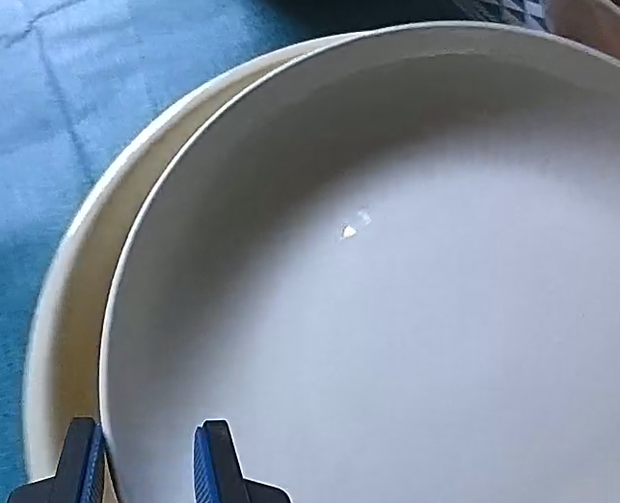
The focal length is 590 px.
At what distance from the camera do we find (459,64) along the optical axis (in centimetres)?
16.3

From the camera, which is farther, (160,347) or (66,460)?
(160,347)

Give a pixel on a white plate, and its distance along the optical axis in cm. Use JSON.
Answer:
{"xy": [449, 312], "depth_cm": 14.6}

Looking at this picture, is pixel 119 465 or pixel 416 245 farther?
pixel 416 245

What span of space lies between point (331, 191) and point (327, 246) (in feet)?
0.049

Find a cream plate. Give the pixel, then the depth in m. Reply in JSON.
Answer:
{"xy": [71, 312], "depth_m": 0.129}

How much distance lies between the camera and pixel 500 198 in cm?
16.0

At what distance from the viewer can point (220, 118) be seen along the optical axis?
0.140 m

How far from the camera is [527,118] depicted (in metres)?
0.164

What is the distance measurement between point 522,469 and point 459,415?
0.020m

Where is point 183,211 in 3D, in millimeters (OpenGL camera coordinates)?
(-29, 9, -134)

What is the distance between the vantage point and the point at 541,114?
163 millimetres

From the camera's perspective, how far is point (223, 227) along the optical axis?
14.0 cm

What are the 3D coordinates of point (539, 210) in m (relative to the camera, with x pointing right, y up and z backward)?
(0.065, 0.012, -0.157)

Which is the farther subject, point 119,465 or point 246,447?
point 246,447

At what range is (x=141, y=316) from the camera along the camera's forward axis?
121 millimetres

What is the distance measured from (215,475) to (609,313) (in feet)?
0.357

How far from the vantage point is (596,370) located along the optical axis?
13.5 cm

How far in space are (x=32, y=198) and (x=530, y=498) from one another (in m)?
0.182
